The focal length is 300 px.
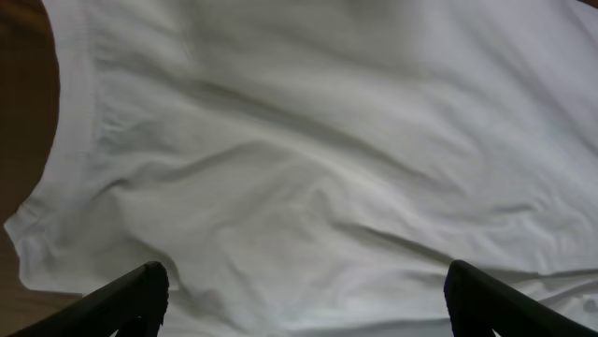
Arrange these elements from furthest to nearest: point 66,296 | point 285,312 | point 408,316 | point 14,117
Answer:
1. point 408,316
2. point 285,312
3. point 66,296
4. point 14,117

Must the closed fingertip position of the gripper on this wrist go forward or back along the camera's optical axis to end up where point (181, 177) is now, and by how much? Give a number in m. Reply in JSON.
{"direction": "forward", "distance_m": 0.117}

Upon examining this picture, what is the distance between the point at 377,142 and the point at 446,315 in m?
0.203

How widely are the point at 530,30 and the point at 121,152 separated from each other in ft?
1.076

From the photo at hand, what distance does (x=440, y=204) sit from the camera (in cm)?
27.2

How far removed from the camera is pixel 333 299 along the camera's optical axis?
27.0 cm

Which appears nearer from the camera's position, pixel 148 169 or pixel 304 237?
pixel 148 169

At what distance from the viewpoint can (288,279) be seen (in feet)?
0.832

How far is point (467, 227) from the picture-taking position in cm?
28.7

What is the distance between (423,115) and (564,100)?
5.94 inches

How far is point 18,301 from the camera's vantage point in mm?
206

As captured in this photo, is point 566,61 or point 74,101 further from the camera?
point 566,61

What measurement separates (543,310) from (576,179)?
33.9 centimetres

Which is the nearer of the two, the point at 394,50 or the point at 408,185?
the point at 394,50

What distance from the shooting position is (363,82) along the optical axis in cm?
22.6

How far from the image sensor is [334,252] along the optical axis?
0.258 metres

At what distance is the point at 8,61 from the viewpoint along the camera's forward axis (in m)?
0.172

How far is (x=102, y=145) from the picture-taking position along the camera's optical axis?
195mm

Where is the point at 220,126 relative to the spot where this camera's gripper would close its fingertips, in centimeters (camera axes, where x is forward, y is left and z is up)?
(11.4, 5.5, 6.3)

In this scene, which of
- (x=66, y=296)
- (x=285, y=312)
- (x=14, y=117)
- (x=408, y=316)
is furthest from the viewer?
(x=408, y=316)

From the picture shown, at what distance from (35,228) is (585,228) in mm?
503

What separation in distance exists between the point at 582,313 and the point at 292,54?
1.476 ft

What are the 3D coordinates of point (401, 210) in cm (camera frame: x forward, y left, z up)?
(26.4, -8.7, -3.6)

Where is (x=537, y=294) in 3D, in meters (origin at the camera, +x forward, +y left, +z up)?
(0.325, -0.256, -0.136)

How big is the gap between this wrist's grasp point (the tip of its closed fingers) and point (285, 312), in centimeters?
18.9

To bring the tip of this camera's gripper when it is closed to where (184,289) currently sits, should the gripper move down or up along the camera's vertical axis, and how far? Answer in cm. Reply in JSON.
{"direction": "down", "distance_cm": 5.9}

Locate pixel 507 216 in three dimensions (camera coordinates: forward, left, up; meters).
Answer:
(0.298, -0.204, -0.047)
